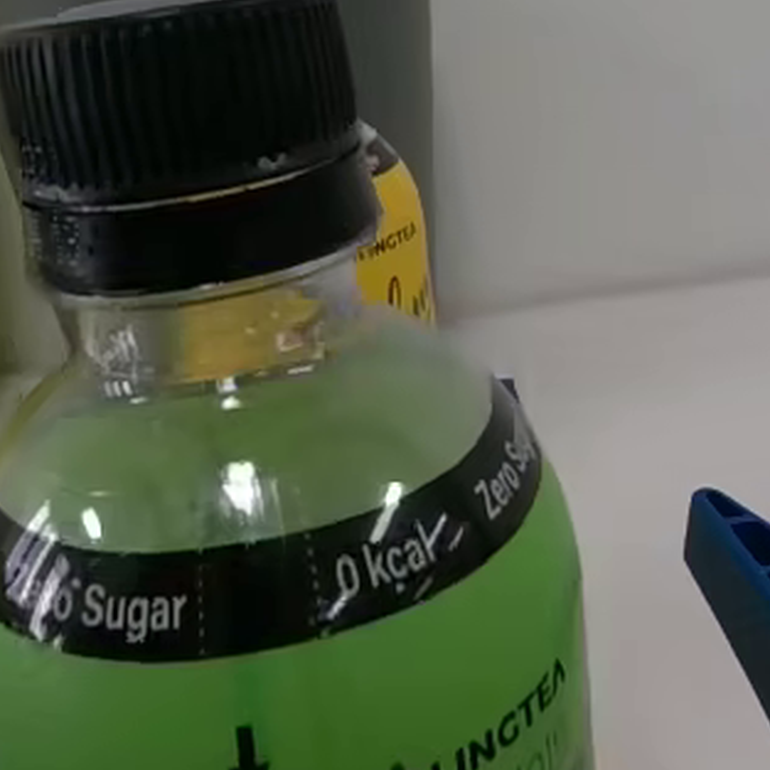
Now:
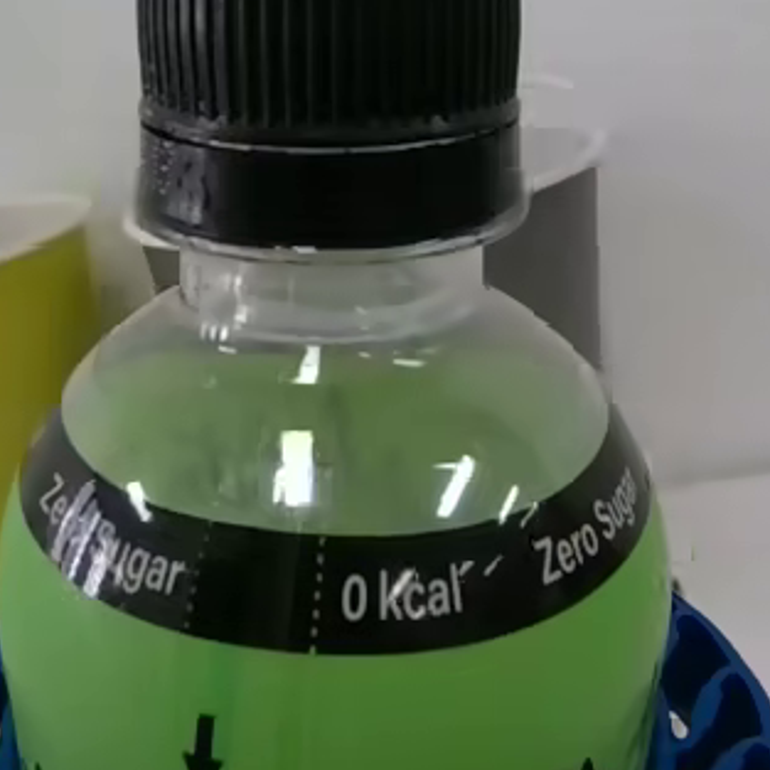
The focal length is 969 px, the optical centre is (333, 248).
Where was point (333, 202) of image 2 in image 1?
moved
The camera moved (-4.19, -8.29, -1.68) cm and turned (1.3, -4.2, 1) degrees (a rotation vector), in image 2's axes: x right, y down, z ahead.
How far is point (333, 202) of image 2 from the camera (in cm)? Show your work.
In image 1: it moved, so can't triangulate
Depth: about 8.6 cm
